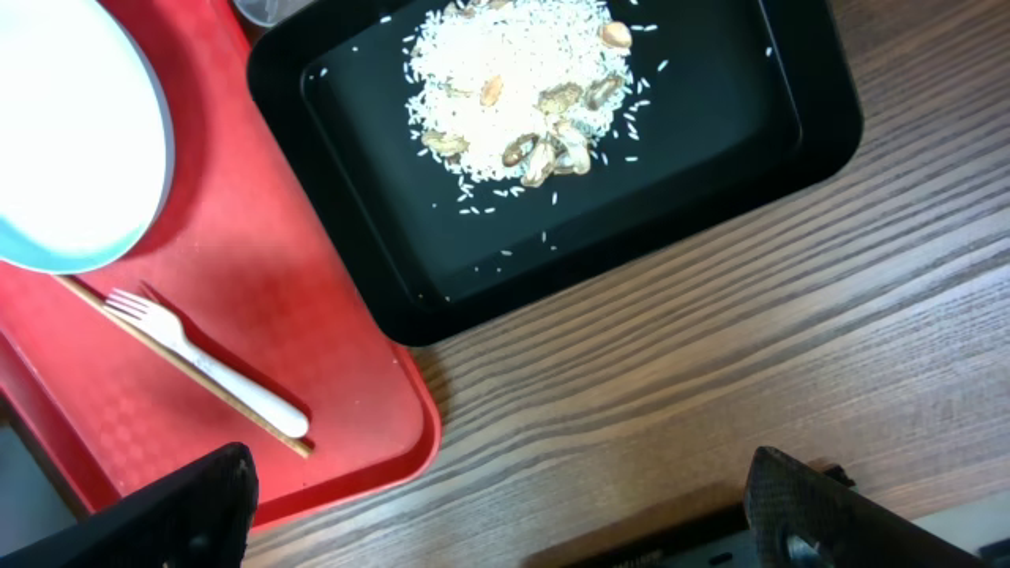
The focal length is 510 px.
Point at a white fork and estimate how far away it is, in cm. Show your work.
Pixel: (145, 314)
Opposite edges: (112, 292), (307, 428)
Size in the image = sqrt((307 - 112)^2 + (428 - 292)^2) = 238 px
Real size: about 16.5 cm
Depth = focal length * real size / size in the image = 510 * 16.5 / 238 = 35.4 cm
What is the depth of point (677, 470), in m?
0.345
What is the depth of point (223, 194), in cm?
32.5
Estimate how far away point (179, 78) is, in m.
0.308
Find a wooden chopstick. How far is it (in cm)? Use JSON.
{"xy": [68, 281], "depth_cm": 35.0}
